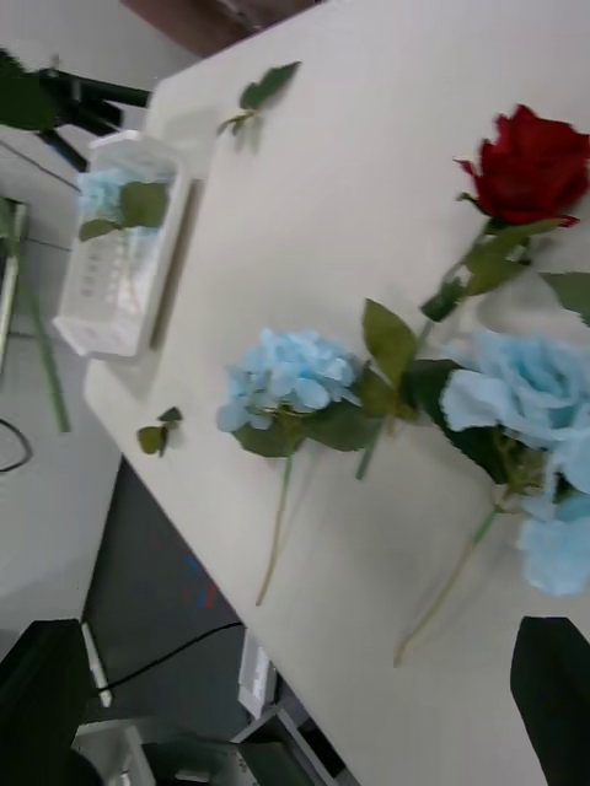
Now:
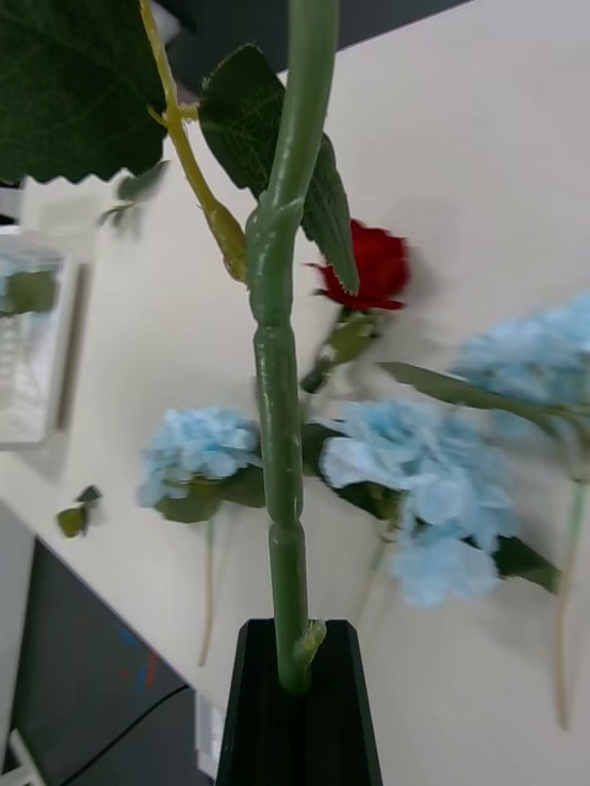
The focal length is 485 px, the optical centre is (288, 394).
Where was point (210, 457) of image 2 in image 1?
[301, 385]
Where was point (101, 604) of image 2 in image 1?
[171, 530]
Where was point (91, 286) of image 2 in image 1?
[201, 203]
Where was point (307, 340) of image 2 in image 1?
[434, 267]
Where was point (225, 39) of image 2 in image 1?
out of view
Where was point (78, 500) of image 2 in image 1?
[160, 419]
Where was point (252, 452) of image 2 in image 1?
[348, 387]
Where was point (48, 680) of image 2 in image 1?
[117, 588]
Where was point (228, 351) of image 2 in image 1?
[336, 276]
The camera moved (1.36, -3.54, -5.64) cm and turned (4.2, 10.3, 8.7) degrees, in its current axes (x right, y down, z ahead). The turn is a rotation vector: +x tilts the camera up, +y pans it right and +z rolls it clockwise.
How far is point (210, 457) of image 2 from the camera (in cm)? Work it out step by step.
Same point in image 1: (301, 385)
Lens distortion: small
Corrected for the turn = (301, 385) rotated by (-4.2, -10.3, -8.7) degrees = (215, 425)
Disparity in y = 425 - 457 = -32 px
Pixels from centre = 425 - 394 = 31 px
Depth = (focal length · move down - pixels from centre · move ahead) / disparity = (485 · (-3.54) - 31 · (-5.64)) / (-32) = (-1716.9 - (-174.84)) / (-32) = -1542.06 / (-32) = 48.2 cm
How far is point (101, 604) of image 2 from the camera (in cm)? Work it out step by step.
Same point in image 1: (171, 530)
Lens distortion: small
Corrected for the turn = (171, 530) rotated by (-4.2, -10.3, -8.7) degrees = (97, 603)
Disparity in x = 97 - 101 = -4 px, too small to triangulate
Depth by eye ≈ 220.1 cm
